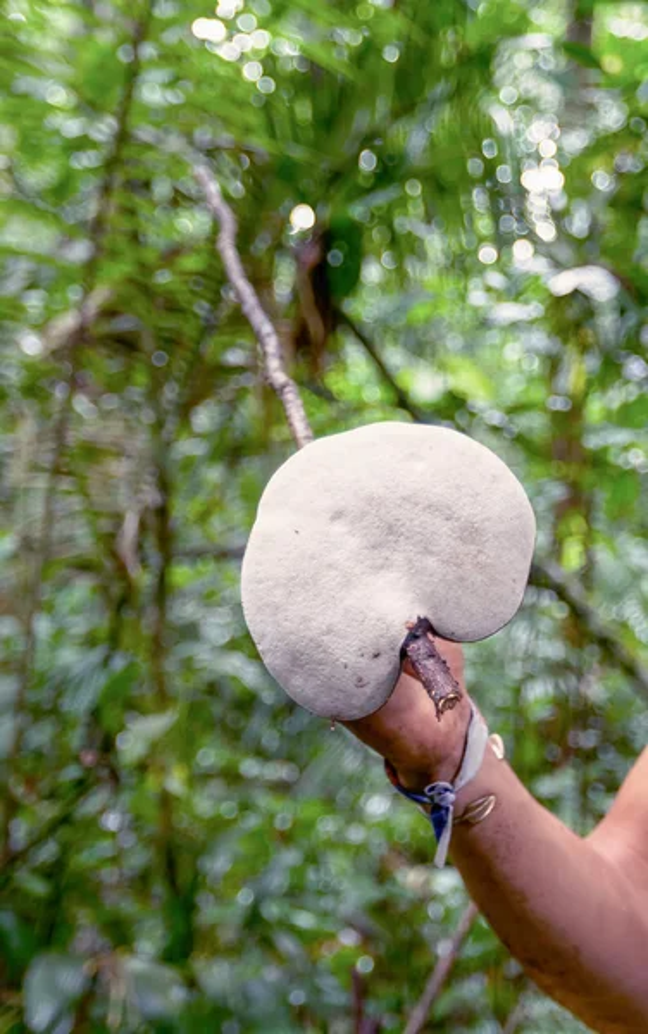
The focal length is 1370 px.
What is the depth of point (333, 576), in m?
0.894
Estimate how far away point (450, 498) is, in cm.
90.9
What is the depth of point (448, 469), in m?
0.915
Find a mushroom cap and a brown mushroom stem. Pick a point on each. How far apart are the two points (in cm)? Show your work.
Mushroom cap: pixel (380, 557), depth ≈ 90.6 cm
Brown mushroom stem: pixel (429, 666), depth ≈ 86.8 cm
Offset across the image ≈ 7.4 cm
Depth offset = 90.6 − 86.8 = 3.8 cm
Straight-line distance = √(offset across the image² + depth offset²) = √(7.4² + 3.8²) = 8.3 cm
